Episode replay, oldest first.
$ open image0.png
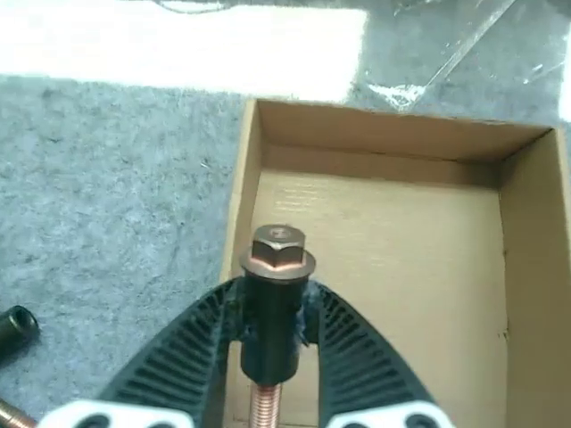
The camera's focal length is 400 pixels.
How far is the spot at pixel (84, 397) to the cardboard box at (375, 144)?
19.8cm.
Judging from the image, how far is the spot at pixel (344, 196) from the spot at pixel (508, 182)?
9.0cm.
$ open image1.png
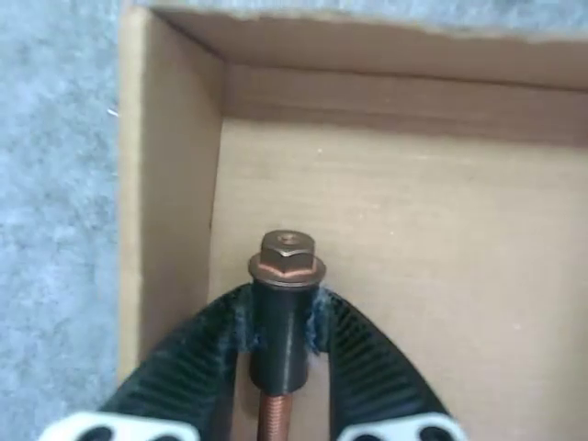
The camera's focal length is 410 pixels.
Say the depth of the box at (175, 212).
9.6cm.
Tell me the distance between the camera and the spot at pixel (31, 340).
14.1cm.
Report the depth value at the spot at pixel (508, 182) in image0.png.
22.3cm.
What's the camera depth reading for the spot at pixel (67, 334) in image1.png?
14.0cm.
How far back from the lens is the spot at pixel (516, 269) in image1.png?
13.4cm.
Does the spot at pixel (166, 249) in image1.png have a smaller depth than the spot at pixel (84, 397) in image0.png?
Yes.
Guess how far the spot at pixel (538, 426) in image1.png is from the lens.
14.5cm.
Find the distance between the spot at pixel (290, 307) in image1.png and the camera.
10.9cm.
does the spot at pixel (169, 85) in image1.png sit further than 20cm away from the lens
No.
